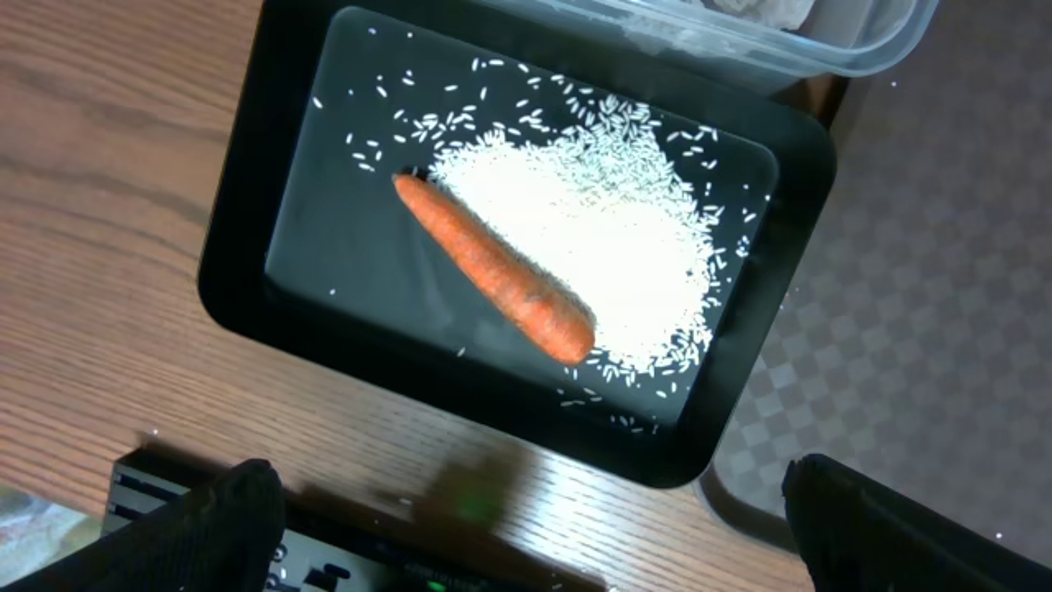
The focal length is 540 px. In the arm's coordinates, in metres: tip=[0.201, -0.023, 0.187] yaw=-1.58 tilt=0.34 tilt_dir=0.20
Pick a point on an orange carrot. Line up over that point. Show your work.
Orange carrot: at (535, 305)
Where the gripper would land: (553, 322)
Error right in the picture ≈ -0.009 m
Error up in the picture ≈ 0.008 m
Picture right, in the arm's axes = (cos(yaw), sin(yaw)) = (cos(-1.58), sin(-1.58)) = (-0.009, -1.000)
Picture up, in the arm's axes = (-sin(yaw), cos(yaw)) = (1.000, -0.009)
Move = error right · picture right + error up · picture up = -0.009 · (-0.009, -1.000) + 0.008 · (1.000, -0.009) = (0.008, 0.009) m
Goal = tip + move = (0.201, -0.023) + (0.008, 0.009) = (0.209, -0.014) m
Distance to move = √(0.008² + 0.009²) = 0.012 m
Lined up to begin with (within 0.02 m)? 0.012 < 0.02, so yes
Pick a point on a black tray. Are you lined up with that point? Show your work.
Black tray: at (322, 272)
Where the gripper would land: (553, 322)
Error right in the picture ≈ -0.131 m
Error up in the picture ≈ 0.021 m
Picture right, in the arm's axes = (cos(yaw), sin(yaw)) = (cos(-1.58), sin(-1.58)) = (-0.009, -1.000)
Picture up, in the arm's axes = (-sin(yaw), cos(yaw)) = (1.000, -0.009)
Move = error right · picture right + error up · picture up = -0.131 · (-0.009, -1.000) + 0.021 · (1.000, -0.009) = (0.022, 0.131) m
Goal = tip + move = (0.201, -0.023) + (0.022, 0.131) = (0.223, 0.108) m
Distance to move = √(0.022² + 0.131²) = 0.133 m
Lined up (within 0.02 m)? 0.133 ≥ 0.02, so no
